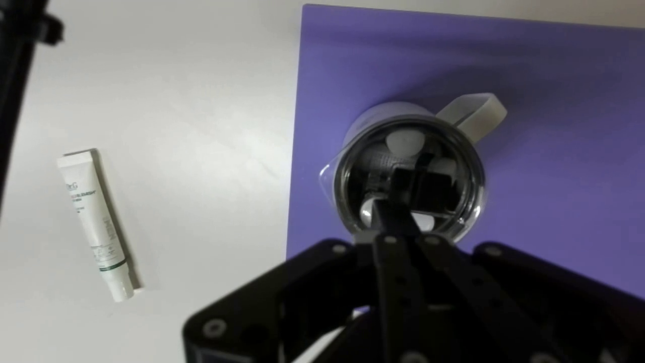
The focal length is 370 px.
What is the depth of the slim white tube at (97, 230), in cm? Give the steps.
Actual size ≈ 14.3 cm
Endpoints: (72, 154), (120, 301)
Size in the image = √((120 - 72)² + (301 - 154)²) = 155 px
Distance from the camera = focal length × actual size / size in the image = 370 × 14.3 / 155 = 34.1 cm
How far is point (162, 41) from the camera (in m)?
0.30
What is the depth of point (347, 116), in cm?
29.8
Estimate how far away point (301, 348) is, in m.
0.11
